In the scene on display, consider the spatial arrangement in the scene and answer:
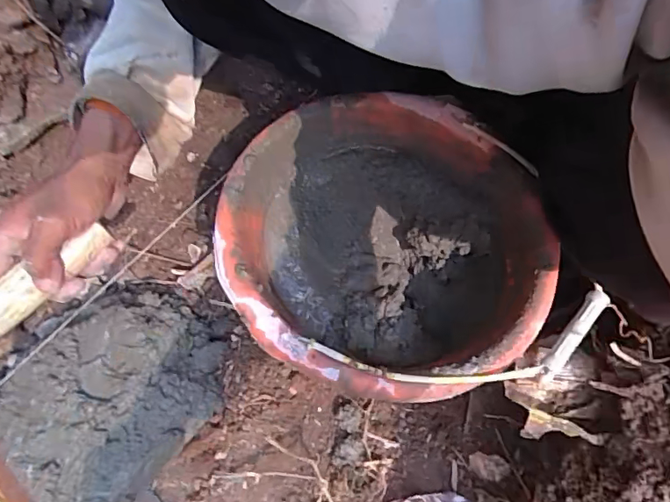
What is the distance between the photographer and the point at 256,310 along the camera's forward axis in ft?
1.362

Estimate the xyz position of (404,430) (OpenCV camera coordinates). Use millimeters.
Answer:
(76, 196, 553)

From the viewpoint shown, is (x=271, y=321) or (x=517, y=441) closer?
(x=271, y=321)

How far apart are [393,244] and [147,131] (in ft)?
0.906

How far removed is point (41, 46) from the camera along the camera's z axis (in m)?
0.538

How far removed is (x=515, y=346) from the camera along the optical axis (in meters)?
0.392

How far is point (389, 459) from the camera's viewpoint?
1.764 ft

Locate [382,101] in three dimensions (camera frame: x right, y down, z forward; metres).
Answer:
(0.046, -0.144, 0.487)

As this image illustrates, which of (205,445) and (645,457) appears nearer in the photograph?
(645,457)

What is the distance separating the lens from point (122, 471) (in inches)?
20.28

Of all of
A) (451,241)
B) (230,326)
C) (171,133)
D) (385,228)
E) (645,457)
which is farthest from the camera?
(230,326)

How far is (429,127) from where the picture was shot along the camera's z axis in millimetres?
490

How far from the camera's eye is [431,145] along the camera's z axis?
0.501 m

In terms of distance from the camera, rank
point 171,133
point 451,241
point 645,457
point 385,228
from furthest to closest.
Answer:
point 385,228 → point 451,241 → point 171,133 → point 645,457

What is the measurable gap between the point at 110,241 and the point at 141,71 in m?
0.141

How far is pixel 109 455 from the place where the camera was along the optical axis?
1.695 ft

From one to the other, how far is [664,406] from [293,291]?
315 millimetres

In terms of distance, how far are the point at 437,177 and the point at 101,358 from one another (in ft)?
1.328

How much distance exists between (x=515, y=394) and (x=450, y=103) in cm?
25.9

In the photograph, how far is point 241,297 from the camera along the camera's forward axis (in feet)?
1.390

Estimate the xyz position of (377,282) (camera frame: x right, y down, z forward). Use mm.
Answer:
(44, 32, 522)

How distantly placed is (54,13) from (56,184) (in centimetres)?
28.0

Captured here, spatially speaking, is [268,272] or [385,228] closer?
[268,272]
